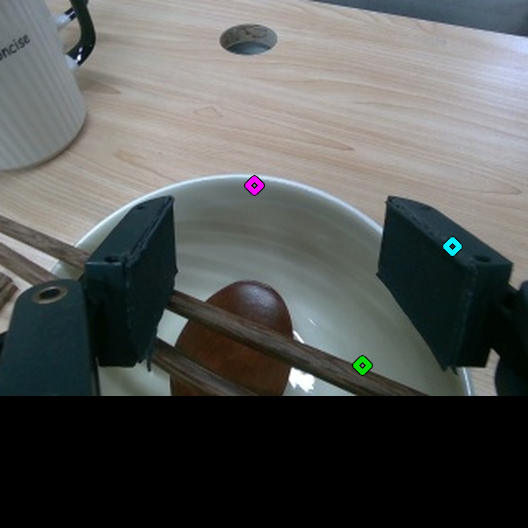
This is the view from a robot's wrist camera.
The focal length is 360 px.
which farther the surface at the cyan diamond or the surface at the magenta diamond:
surface at the magenta diamond
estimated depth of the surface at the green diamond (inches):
5
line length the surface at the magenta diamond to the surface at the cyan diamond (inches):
3
